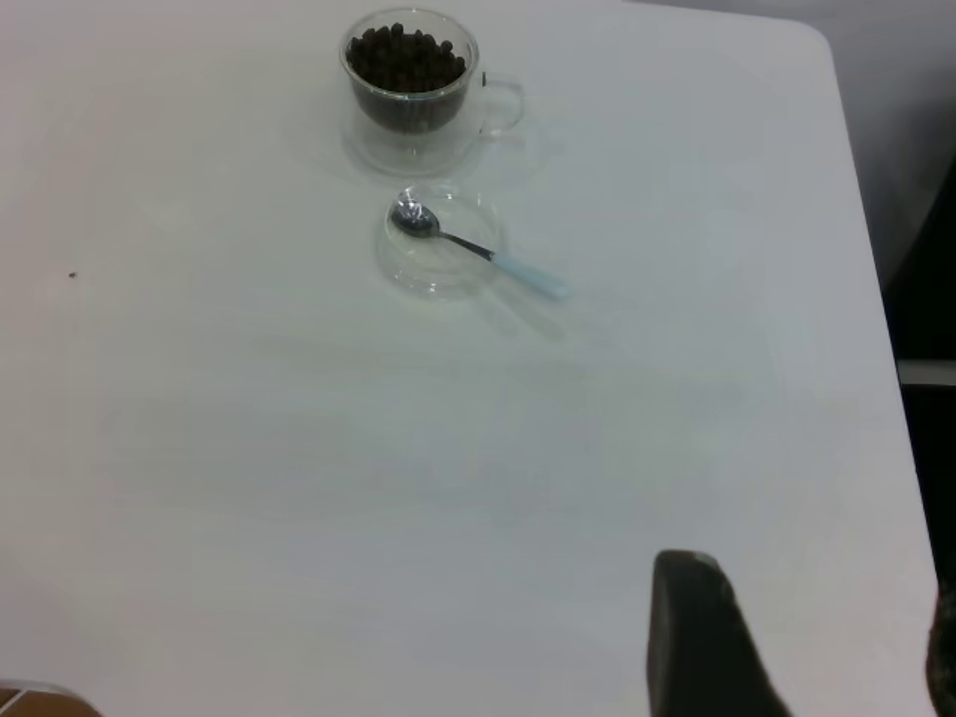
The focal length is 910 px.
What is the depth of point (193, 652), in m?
0.445
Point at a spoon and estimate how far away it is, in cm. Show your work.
Location: (413, 217)
Edges: (393, 208), (562, 300)
Size in the image = √((562 - 393)² + (300 - 208)²) = 192 px
Actual size ≈ 12.7 cm
Depth = focal length · actual size / size in the image = 910 · 12.7 / 192 = 60.2 cm
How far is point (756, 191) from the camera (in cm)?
63.1
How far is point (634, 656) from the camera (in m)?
0.458
